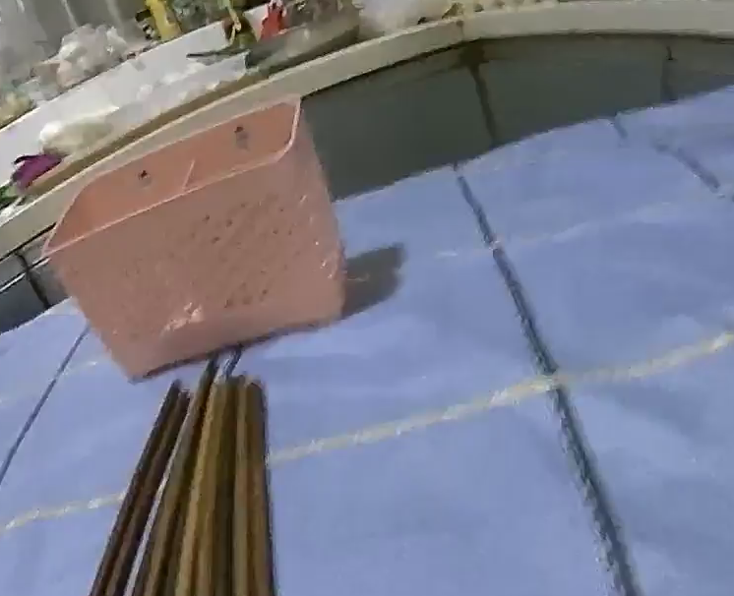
Depth reading at the spot at (702, 562)? Answer in centimetres.
Answer:
Roughly 15.1 centimeters.
Q: distance between the spot at (277, 496) and the spot at (345, 304)? Answer in centimetres.
Answer:
Roughly 14.1 centimeters.
Can you tell how far the spot at (345, 304) is from the camera? Answer in centimetres.
Answer:
Roughly 35.2 centimeters.
Report the depth value at the spot at (476, 292). Answer in centimetres.
Answer:
Roughly 32.0 centimeters.
Estimate the distance between the camera and the spot at (119, 327). Answer in centimetres.
Answer:
Roughly 34.9 centimeters.
What is the depth value of the spot at (277, 496)? Answer in centimetres.
Answer:
Roughly 23.6 centimeters.
Tell me the distance from the camera to the spot at (335, 494). Answer in centimetres.
Answer:
Roughly 22.7 centimeters.
Please tell me the depth of the spot at (309, 93) as seen from the camera. Answer in centimetres.
Answer:
Roughly 84.8 centimeters.
